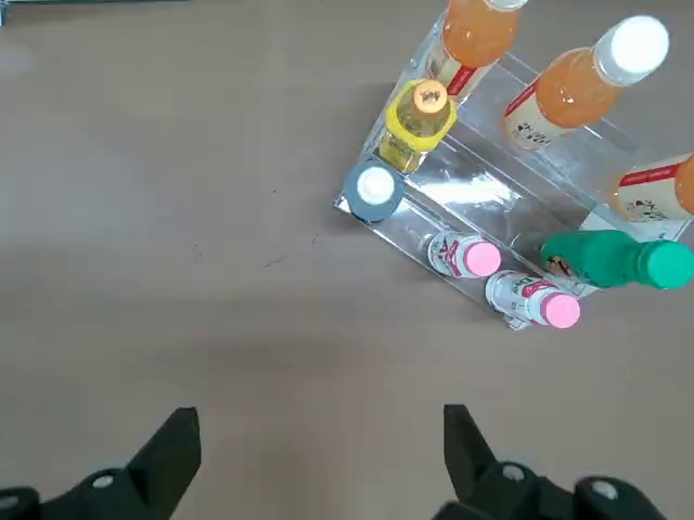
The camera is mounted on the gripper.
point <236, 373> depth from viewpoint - 27 in.
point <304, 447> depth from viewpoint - 27 in.
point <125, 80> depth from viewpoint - 26 in.
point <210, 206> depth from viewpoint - 27 in.
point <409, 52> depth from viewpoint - 26 in.
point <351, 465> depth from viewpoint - 27 in.
